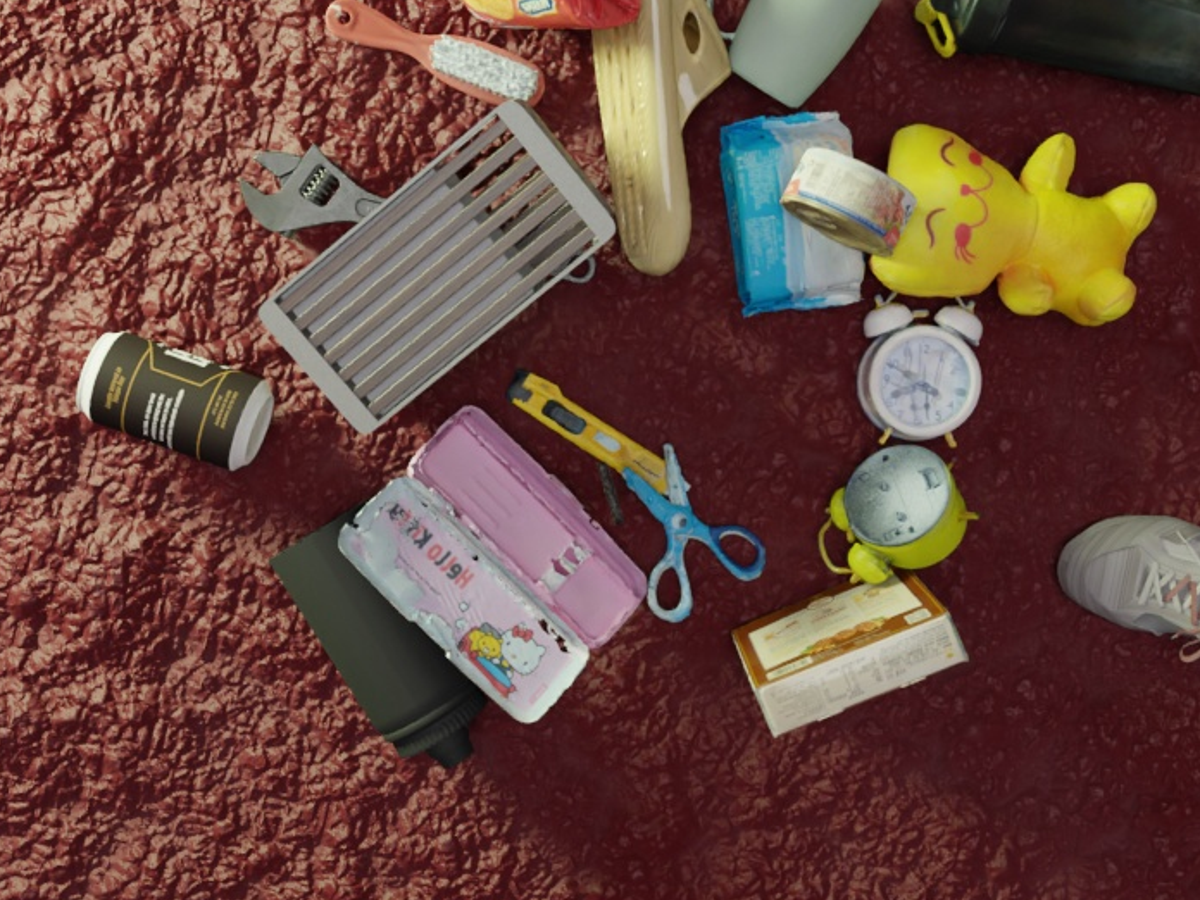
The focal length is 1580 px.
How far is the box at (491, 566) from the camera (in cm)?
116.1
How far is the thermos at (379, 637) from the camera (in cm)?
117.5
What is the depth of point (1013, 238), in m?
1.100
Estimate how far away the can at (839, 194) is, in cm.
108.5
